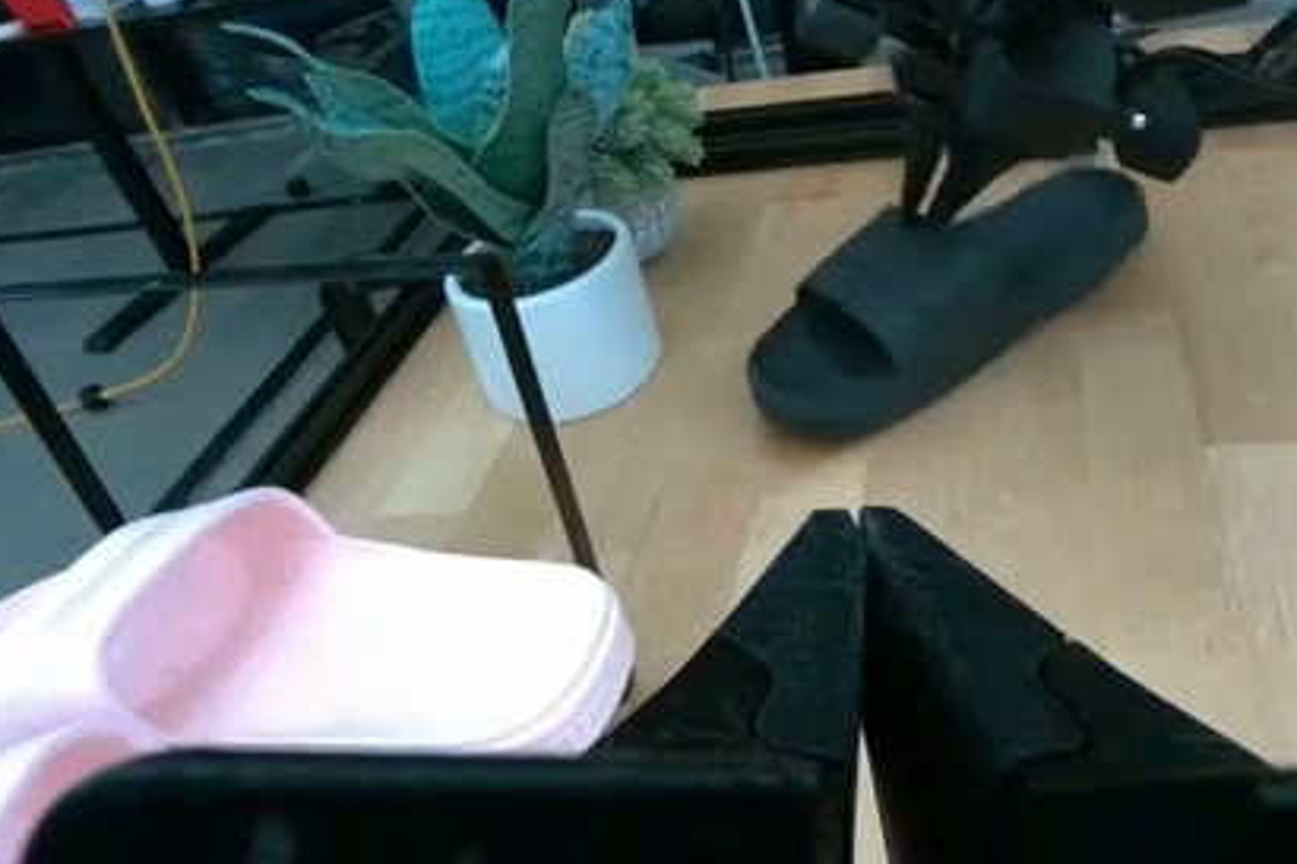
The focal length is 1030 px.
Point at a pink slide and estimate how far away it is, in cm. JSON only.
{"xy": [251, 628], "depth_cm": 35.0}
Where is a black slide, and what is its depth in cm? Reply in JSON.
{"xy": [925, 295], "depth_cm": 46.6}
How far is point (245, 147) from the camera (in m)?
3.942
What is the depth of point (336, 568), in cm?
36.7
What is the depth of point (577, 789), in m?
0.035
